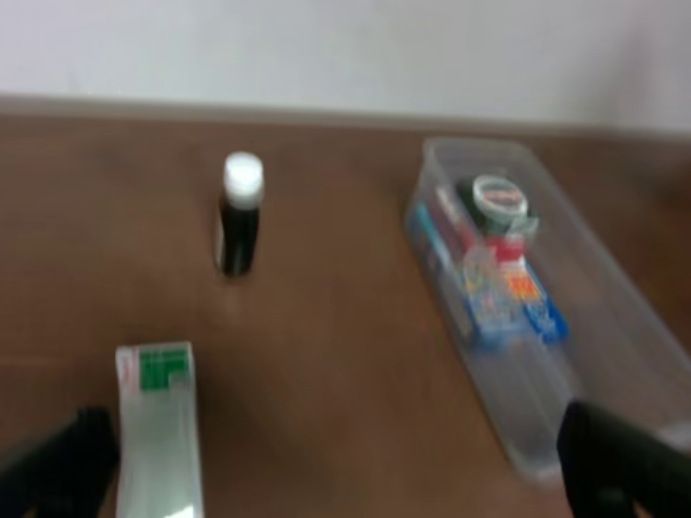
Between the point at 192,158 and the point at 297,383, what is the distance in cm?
28.6

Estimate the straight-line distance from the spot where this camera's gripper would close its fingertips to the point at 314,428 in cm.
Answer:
28.0

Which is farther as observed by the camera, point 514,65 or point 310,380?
point 514,65

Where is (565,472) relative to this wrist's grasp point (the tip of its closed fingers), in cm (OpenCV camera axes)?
(4.9, 0.9, 0.0)

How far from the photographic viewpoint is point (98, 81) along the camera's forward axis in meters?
0.527

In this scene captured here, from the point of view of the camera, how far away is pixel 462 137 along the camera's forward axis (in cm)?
69.2

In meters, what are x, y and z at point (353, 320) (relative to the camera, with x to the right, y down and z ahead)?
(0.007, 0.056, 0.433)

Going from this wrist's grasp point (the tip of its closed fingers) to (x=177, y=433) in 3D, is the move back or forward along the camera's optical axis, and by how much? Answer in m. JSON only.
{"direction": "forward", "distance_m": 0.203}

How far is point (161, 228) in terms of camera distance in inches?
17.44

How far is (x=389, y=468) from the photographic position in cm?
35.2

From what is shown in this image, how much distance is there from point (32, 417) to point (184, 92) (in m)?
0.407

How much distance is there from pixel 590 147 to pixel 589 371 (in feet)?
1.532

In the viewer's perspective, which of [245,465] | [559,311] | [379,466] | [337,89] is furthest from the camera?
[337,89]

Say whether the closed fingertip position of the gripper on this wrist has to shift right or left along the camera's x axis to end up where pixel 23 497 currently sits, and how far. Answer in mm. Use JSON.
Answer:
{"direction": "left", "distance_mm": 42}

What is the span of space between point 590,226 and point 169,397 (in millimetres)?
562

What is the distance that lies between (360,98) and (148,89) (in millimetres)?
273

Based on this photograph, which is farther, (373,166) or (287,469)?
(373,166)

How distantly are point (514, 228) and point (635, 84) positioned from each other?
1.712ft

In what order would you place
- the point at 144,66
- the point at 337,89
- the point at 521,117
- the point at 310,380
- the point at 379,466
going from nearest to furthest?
the point at 379,466 < the point at 310,380 < the point at 144,66 < the point at 337,89 < the point at 521,117

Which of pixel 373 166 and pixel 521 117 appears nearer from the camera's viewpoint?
pixel 373 166

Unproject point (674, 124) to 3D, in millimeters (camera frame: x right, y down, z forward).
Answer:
(610, -250, 887)

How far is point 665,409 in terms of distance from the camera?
383 mm

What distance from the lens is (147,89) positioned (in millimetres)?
551

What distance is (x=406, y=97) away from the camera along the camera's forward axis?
66.3 cm

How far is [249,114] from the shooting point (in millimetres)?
597

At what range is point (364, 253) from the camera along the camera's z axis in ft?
1.607

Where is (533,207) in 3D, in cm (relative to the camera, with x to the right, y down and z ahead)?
(20.0, -5.5, 50.9)
